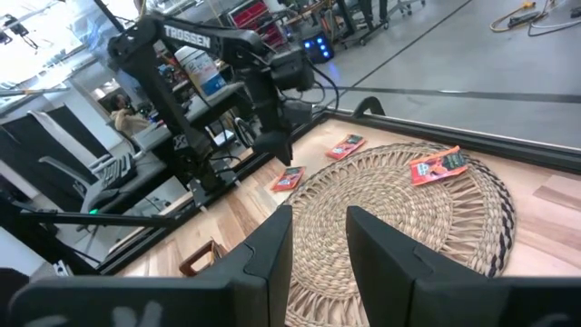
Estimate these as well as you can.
Point column 23, row 93 sits 4.065 metres from the camera.
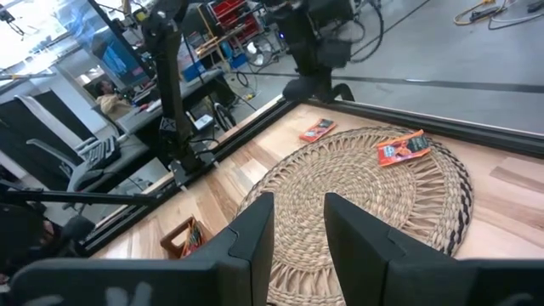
Point column 478, row 149 sits 0.385 metres from the camera.
